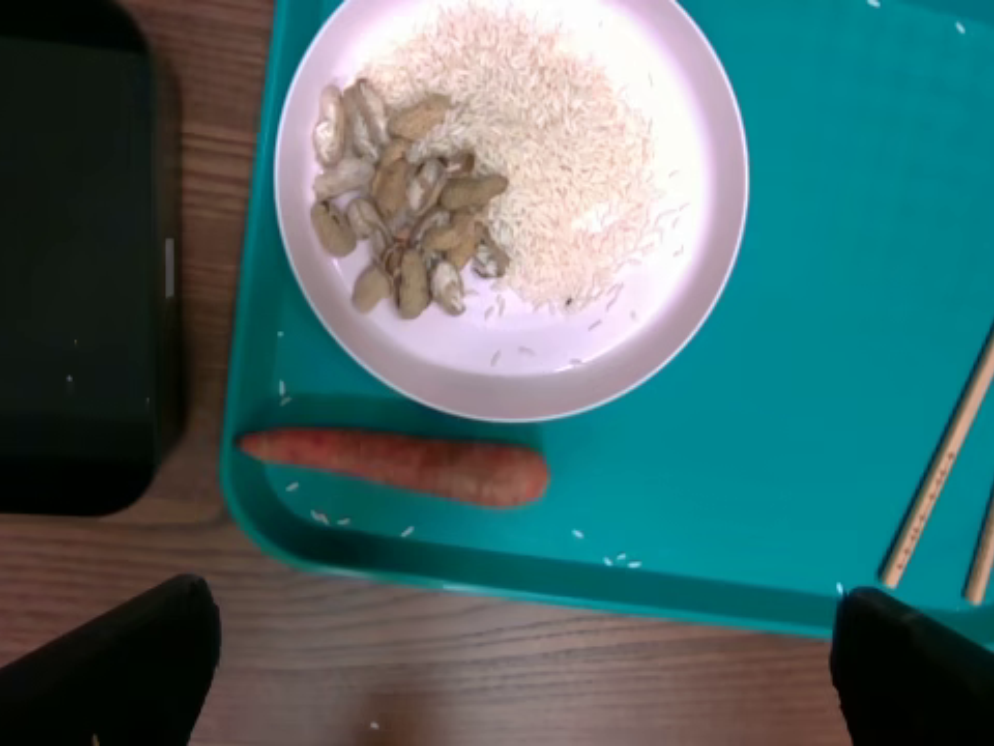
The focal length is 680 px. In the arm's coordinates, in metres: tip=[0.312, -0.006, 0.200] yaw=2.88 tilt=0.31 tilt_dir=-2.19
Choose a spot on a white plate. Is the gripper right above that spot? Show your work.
White plate: pixel (529, 365)
Where the gripper would land: (475, 377)
Gap right in the picture ≈ 0.024 m
Gap up in the picture ≈ 0.004 m
Picture right, in the arm's axes = (cos(yaw), sin(yaw)) = (cos(2.88), sin(2.88)) = (-0.966, 0.259)
Picture up, in the arm's axes = (-sin(yaw), cos(yaw)) = (-0.259, -0.966)
Move = gap right · picture right + gap up · picture up = 0.024 · (-0.966, 0.259) + 0.004 · (-0.259, -0.966) = (-0.024, 0.002) m
New position = tip + move = (0.312, -0.006) + (-0.024, 0.002) = (0.288, -0.004) m
Length of the move = √((-0.024)² + 0.002²) = 0.024 m
Lined up (within 0.02 m)? 0.024 ≥ 0.02, so no
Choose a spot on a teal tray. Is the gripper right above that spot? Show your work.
Teal tray: pixel (736, 477)
Where the gripper would land: (475, 377)
Gap right in the picture ≈ 0.123 m
Gap up in the picture ≈ -0.051 m
Picture right, in the arm's axes = (cos(yaw), sin(yaw)) = (cos(2.88), sin(2.88)) = (-0.966, 0.259)
Picture up, in the arm's axes = (-sin(yaw), cos(yaw)) = (-0.259, -0.966)
Move = gap right · picture right + gap up · picture up = 0.123 · (-0.966, 0.259) + (-0.051) · (-0.259, -0.966) = (-0.106, 0.081) m
New position = tip + move = (0.312, -0.006) + (-0.106, 0.081) = (0.206, 0.075) m
Length of the move = √((-0.106)² + 0.081²) = 0.133 m
Lined up (within 0.02 m)? 0.133 ≥ 0.02, so no
